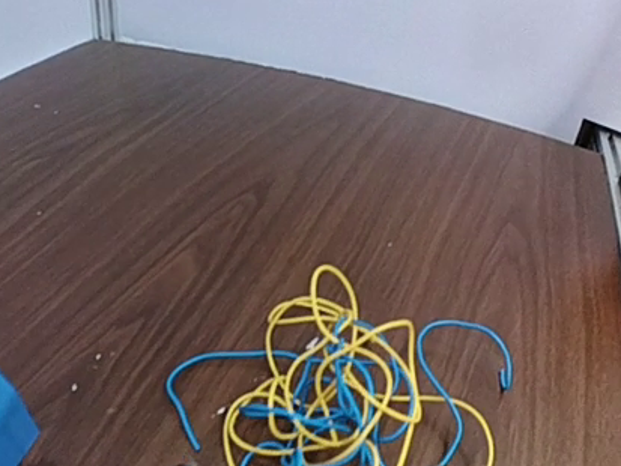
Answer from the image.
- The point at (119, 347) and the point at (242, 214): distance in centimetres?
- 13.6 centimetres.
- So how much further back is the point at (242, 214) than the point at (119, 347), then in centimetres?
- 10.2 centimetres.
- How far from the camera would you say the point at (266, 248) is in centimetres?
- 32.2 centimetres.
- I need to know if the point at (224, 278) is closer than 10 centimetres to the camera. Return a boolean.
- False
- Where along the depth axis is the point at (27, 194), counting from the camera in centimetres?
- 35.2 centimetres.
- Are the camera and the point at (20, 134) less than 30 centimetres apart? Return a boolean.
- False
